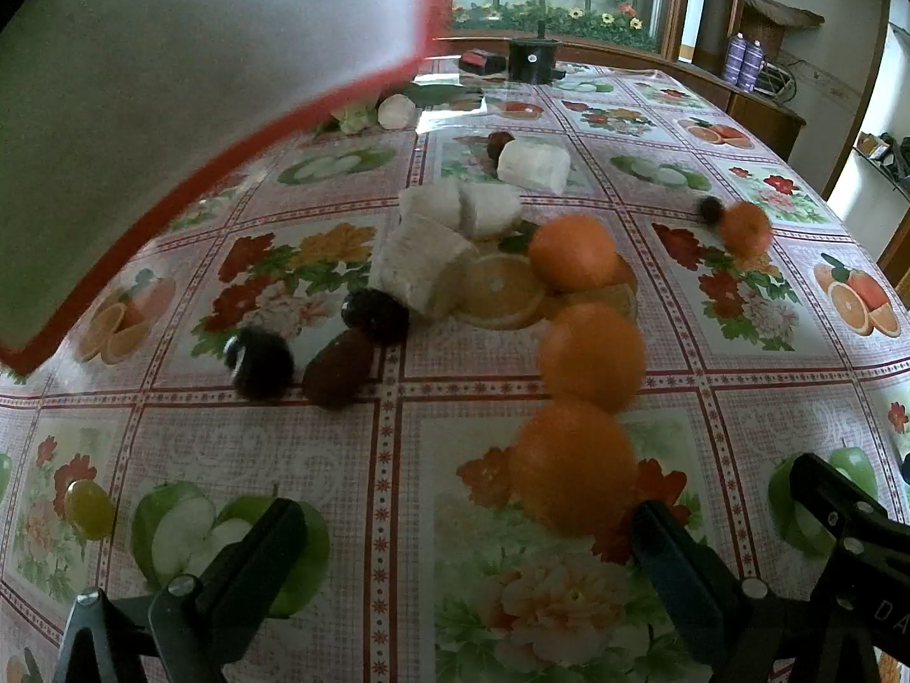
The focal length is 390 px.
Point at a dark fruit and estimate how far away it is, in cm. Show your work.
Position in the image: (372, 311)
Edges: (365, 333), (388, 295)
Span in pixels = √((388 - 365)² + (333 - 295)²) = 44 px
Actual span ≈ 1.6 cm
Distance from the camera = focal length · actual span / span in pixels = 390 · 1.6 / 44 = 14.2 cm
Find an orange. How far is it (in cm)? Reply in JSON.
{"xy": [573, 469], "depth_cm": 9.3}
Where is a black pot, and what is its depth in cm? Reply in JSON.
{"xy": [531, 58], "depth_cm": 33.1}
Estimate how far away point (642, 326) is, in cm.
15.1
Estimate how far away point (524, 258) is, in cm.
17.2
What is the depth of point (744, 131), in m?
0.29
